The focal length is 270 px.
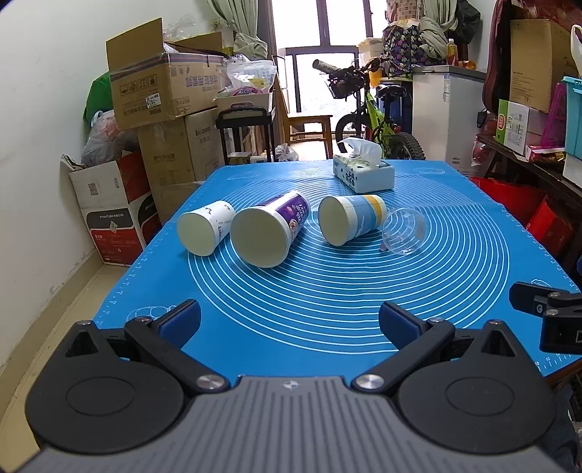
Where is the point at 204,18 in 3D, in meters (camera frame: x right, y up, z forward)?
(-0.634, 1.609, 1.416)

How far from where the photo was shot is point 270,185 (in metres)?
0.598

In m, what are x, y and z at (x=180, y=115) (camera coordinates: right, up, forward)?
(-0.363, 0.404, 0.771)

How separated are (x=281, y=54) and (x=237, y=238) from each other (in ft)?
8.743

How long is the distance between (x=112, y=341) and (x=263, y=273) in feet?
0.852

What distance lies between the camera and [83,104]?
90.7 centimetres

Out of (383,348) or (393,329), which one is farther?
(383,348)

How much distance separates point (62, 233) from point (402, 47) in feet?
8.086

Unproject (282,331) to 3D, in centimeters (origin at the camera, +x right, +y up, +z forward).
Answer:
(-1.0, -9.0, 25.5)

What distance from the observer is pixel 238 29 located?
4.799ft

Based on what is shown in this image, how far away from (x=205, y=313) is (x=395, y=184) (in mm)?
466

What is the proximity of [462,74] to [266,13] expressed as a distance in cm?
170.8

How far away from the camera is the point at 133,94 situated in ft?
2.293

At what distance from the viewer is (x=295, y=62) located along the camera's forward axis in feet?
8.598

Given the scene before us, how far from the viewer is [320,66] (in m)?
1.283

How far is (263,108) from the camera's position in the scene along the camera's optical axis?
0.870 m

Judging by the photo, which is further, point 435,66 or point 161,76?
point 435,66

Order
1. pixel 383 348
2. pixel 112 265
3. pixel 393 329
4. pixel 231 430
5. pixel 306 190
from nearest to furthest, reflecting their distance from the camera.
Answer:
pixel 231 430, pixel 393 329, pixel 383 348, pixel 306 190, pixel 112 265

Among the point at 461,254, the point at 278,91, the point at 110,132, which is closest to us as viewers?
the point at 461,254

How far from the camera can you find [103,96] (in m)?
0.872

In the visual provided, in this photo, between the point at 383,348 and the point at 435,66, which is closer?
the point at 383,348

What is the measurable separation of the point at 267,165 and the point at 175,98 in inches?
15.29

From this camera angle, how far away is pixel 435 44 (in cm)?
131.4
